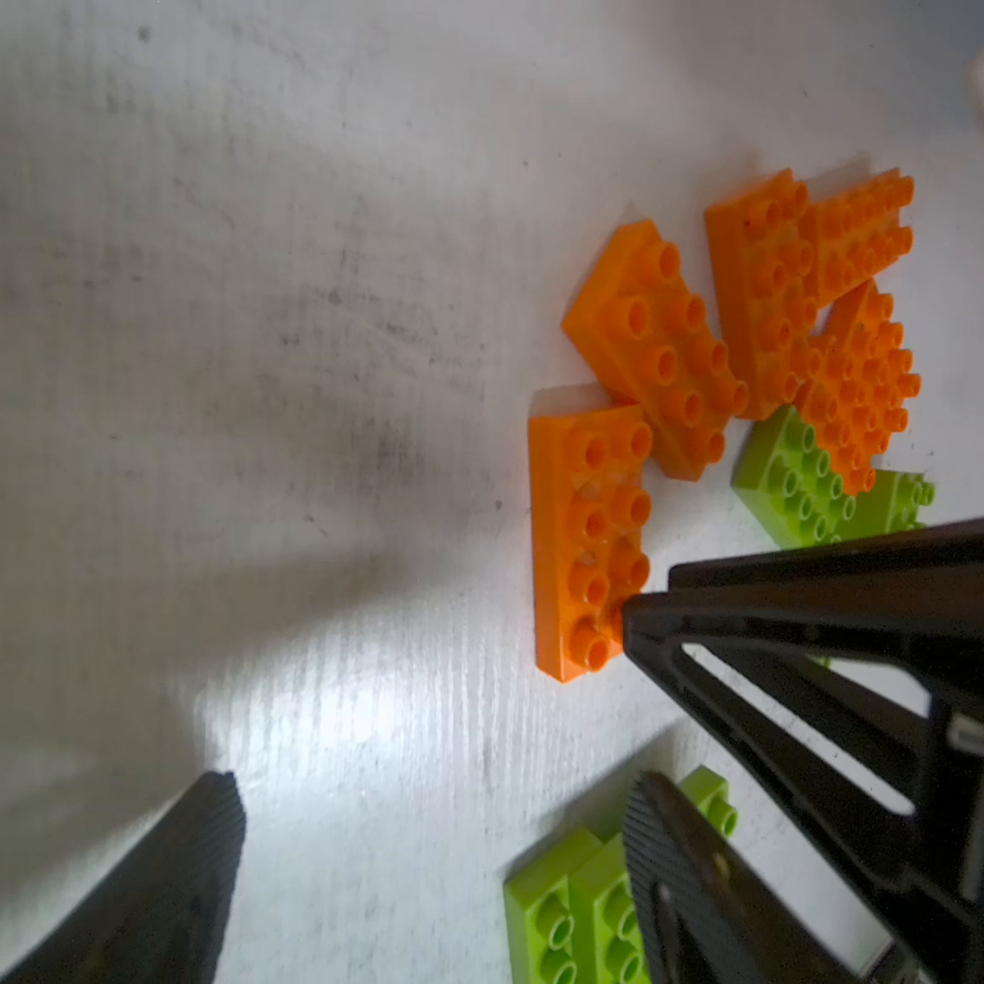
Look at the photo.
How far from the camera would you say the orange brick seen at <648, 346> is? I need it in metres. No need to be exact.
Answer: About 0.14 m.
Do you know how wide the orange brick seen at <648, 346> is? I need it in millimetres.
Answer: About 31 mm, judging by the image.
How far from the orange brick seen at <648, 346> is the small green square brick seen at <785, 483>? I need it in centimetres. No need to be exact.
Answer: Close to 8 cm.
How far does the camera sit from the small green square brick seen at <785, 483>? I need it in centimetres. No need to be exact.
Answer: I'd say 18 cm.
